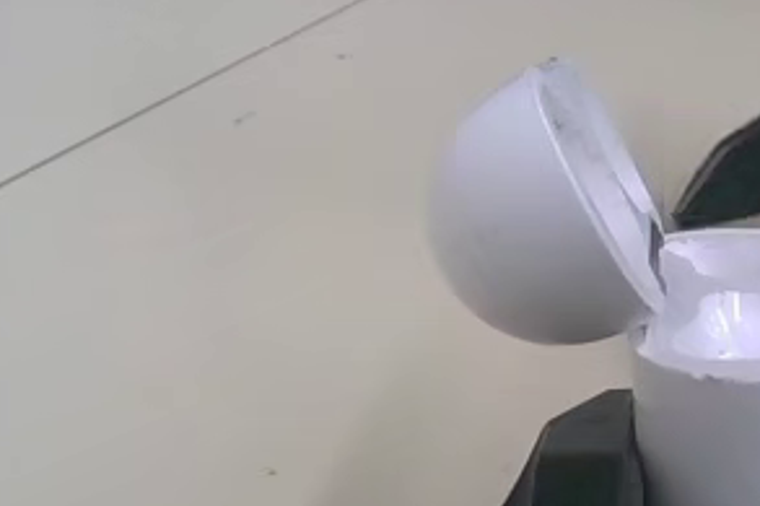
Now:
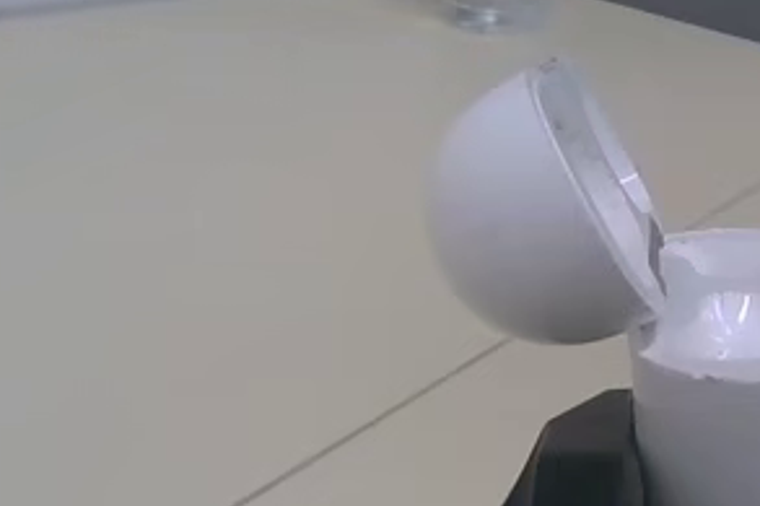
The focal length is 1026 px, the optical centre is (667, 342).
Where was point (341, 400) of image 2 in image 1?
out of view
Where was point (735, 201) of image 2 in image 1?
[359, 4]
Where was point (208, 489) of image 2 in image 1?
out of view
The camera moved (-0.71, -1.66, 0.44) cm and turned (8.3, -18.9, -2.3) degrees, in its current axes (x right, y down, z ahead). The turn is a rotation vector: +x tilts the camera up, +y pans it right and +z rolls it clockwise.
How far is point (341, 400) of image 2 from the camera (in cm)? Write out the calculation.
Match in image 1: out of view, so can't triangulate
Estimated depth ≈ 28.9 cm
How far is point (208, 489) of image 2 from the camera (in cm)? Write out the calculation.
Match in image 1: out of view, so can't triangulate
Estimated depth ≈ 25.1 cm
